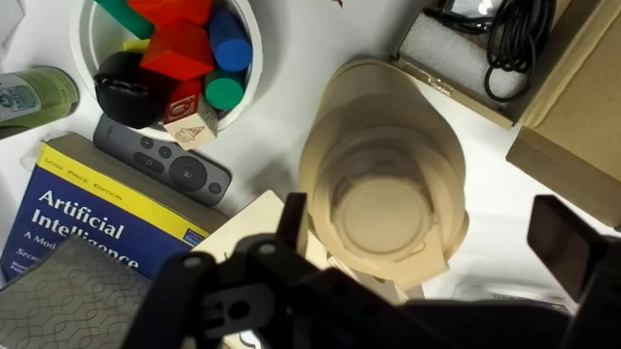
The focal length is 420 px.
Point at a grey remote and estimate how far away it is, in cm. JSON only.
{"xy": [184, 169], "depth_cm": 42.8}
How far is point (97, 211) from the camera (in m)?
0.406
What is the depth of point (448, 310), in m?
0.094
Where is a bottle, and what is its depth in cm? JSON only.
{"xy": [25, 99], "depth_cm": 34.5}
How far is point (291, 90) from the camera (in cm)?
40.9
